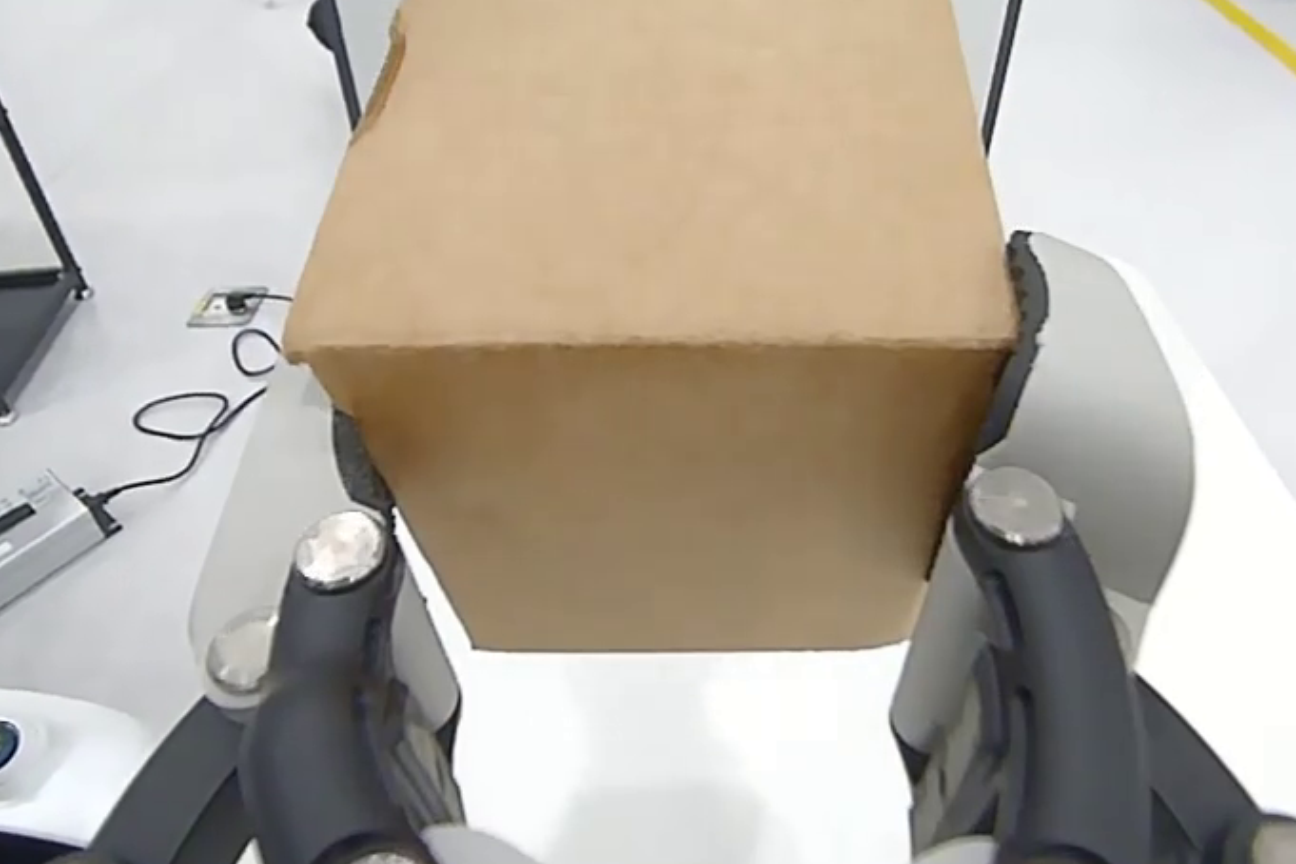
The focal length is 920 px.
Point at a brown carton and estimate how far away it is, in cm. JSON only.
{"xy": [649, 288], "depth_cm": 10.0}
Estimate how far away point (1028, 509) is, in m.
0.09
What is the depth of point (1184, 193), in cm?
207.8
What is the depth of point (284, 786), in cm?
6.9
